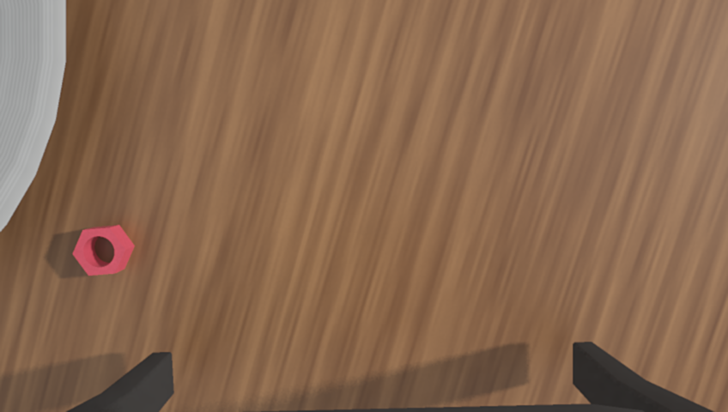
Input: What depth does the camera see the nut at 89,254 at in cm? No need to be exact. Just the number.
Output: 17
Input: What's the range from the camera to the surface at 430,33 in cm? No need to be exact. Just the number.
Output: 17
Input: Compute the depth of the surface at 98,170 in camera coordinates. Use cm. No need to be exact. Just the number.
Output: 17
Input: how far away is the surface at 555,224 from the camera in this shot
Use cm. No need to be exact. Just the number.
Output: 17
